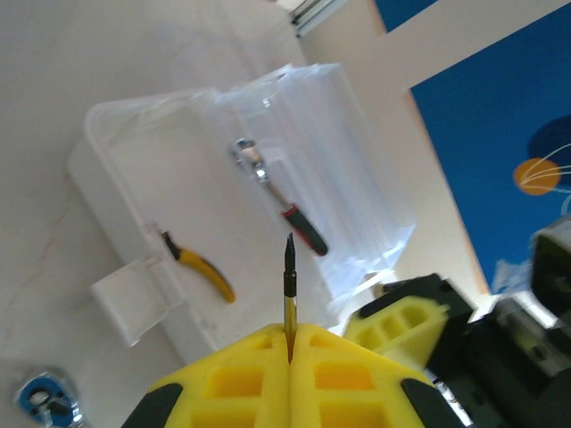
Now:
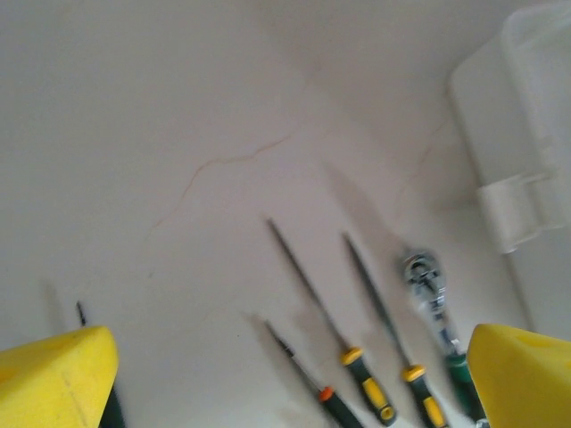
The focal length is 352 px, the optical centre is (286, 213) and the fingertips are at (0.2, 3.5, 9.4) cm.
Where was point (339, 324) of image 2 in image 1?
out of view
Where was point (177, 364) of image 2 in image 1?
out of view
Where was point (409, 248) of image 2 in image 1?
[31, 367]
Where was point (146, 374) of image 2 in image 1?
out of view
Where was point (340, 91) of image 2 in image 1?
out of view
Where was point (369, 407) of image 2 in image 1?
out of view
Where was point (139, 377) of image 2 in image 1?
out of view
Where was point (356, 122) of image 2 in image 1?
out of view
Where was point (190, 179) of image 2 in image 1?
out of view
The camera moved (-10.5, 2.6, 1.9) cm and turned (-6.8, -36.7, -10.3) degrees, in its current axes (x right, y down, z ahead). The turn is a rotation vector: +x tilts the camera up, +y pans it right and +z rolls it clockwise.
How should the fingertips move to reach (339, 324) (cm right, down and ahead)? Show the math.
Same point in image 1: out of view, so can't triangulate
Depth ≈ 26.0 cm
Right of the camera = (x - centre x) × depth / focal length = (339 - 286) × 26.0 / 352 = 3.9 cm
Down from the camera = (y - centre y) × depth / focal length = (324 - 213) × 26.0 / 352 = 8.2 cm
Offset = (right, down, depth) - fingertips = (3.9, 8.2, 26.0) - (0.2, 3.5, 9.4) = (3.7, 4.7, 16.6) cm
Would the fingertips close on that exact spot? no
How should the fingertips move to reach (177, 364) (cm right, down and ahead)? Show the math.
Same point in image 1: out of view, so can't triangulate
Depth ≈ 23.1 cm
Right of the camera = (x - centre x) × depth / focal length = (177 - 286) × 23.1 / 352 = -7.2 cm
Down from the camera = (y - centre y) × depth / focal length = (364 - 213) × 23.1 / 352 = 9.9 cm
Offset = (right, down, depth) - fingertips = (-7.2, 9.9, 23.1) - (0.2, 3.5, 9.4) = (-7.4, 6.4, 13.7) cm
Would the fingertips close on that exact spot? no
